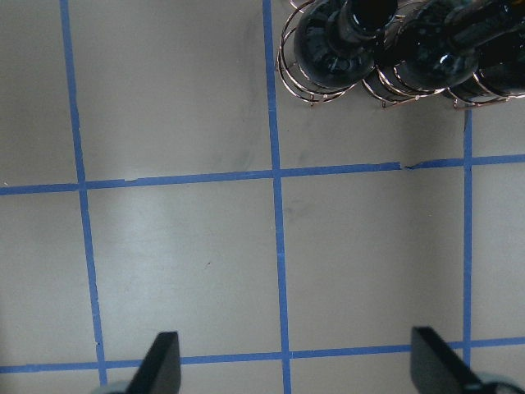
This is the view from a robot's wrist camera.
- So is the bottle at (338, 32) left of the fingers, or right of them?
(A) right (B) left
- (A) right
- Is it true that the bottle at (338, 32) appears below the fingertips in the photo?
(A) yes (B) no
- (B) no
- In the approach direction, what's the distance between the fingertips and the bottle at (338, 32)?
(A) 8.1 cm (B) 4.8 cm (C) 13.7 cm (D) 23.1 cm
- (C) 13.7 cm
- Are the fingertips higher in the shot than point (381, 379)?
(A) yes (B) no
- (A) yes
